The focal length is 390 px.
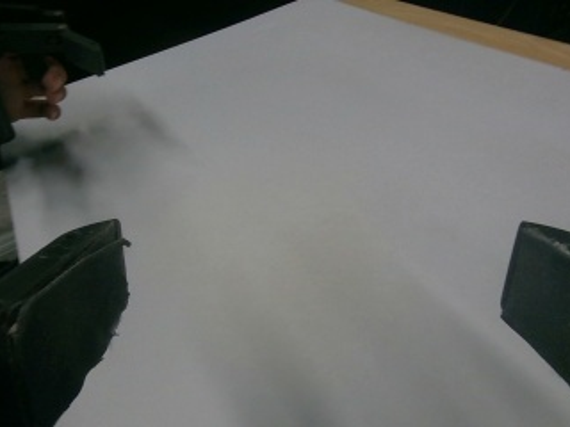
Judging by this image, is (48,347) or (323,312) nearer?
(48,347)

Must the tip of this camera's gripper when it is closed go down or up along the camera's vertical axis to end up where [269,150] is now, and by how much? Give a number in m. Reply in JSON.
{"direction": "up", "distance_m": 0.063}

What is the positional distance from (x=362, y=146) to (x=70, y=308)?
296 mm

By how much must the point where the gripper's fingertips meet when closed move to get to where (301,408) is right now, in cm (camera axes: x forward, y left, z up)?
(8.0, -0.3, -9.1)

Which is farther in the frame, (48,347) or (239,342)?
(239,342)

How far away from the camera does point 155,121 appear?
40.4 cm

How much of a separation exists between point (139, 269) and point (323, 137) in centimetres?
19.2

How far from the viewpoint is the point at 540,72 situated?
38.5 cm

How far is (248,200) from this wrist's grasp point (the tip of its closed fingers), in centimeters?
19.5

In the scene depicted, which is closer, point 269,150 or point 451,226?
point 451,226

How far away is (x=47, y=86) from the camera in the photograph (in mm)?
326

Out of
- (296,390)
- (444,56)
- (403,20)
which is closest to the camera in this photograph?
(296,390)

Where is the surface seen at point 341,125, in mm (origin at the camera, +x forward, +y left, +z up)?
(360, -52, 82)

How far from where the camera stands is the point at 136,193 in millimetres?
325

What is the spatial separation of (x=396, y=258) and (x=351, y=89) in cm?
22.1

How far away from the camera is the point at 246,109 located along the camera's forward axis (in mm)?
400

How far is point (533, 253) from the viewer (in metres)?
0.079

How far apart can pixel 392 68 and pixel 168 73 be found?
0.895ft

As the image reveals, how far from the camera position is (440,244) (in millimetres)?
253

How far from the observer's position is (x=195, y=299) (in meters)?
0.244

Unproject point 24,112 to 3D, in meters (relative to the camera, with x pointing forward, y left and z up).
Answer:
(0.367, 0.254, 0.098)

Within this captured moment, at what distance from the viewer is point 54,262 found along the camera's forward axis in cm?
6.7

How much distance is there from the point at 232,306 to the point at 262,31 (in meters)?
0.441

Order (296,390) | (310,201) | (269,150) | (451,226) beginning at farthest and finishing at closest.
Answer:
(269,150) > (310,201) > (451,226) > (296,390)

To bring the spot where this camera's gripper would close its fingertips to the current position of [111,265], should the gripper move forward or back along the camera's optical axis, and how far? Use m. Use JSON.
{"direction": "back", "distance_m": 0.034}

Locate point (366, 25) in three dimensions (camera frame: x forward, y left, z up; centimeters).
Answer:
(51.7, -10.8, 25.1)

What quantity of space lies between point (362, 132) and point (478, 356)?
210mm
